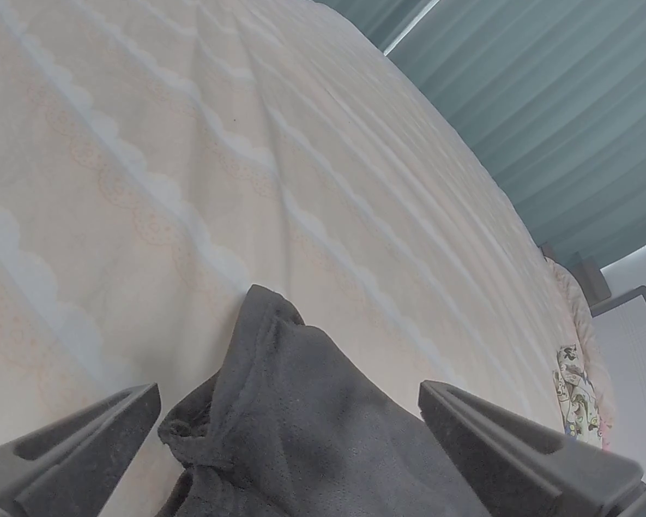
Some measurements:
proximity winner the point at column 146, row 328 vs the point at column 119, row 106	the point at column 146, row 328
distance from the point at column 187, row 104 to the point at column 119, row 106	5.0cm
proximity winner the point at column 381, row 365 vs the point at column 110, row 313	the point at column 110, row 313
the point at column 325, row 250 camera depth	19.6cm
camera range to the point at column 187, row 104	17.1cm
